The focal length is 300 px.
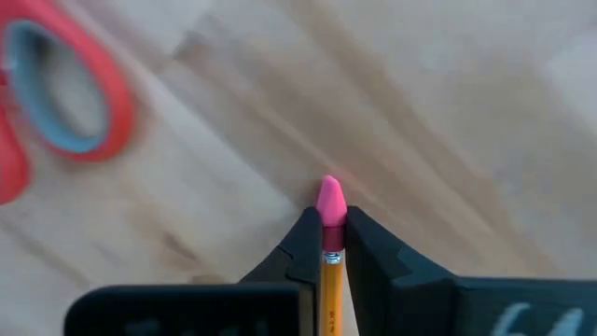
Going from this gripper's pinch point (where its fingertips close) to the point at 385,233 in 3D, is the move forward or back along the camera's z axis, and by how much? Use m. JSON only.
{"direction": "back", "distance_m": 0.027}

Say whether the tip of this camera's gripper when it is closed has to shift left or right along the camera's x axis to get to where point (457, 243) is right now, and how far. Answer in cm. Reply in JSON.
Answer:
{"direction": "right", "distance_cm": 4.7}

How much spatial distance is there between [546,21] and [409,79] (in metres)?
0.043

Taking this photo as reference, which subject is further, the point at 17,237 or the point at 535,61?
the point at 17,237

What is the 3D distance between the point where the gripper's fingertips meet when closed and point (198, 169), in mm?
53

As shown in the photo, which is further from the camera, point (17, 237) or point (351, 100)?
point (17, 237)

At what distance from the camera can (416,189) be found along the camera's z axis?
0.354 ft

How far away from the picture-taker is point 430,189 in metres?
0.108

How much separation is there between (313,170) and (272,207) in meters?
0.021

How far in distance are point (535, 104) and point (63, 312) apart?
0.203 metres

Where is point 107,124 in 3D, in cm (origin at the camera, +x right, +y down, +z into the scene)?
(-6.8, -1.6, 10.3)

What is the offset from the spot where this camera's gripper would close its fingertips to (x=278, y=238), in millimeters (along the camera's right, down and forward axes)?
(-21, 8, 7)

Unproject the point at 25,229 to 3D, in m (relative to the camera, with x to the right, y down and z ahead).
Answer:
(-0.113, 0.024, 0.121)

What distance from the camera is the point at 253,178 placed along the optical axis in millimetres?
110

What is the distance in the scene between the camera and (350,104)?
10.1 cm

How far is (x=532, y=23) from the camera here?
0.091m

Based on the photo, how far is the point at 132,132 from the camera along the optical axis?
0.351ft

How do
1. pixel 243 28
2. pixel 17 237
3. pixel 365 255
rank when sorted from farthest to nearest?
1. pixel 17 237
2. pixel 243 28
3. pixel 365 255

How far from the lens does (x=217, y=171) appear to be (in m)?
0.110

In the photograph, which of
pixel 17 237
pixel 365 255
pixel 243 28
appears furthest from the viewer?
pixel 17 237

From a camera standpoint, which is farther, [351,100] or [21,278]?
[21,278]

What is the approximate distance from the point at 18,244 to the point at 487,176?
7.26 inches

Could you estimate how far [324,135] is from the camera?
0.104 metres

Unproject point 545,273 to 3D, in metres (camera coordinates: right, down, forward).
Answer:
(0.092, 0.040, 0.115)

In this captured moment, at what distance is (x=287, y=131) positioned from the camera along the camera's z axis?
0.342ft

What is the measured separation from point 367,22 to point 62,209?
13.2 centimetres

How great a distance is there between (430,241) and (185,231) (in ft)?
0.308
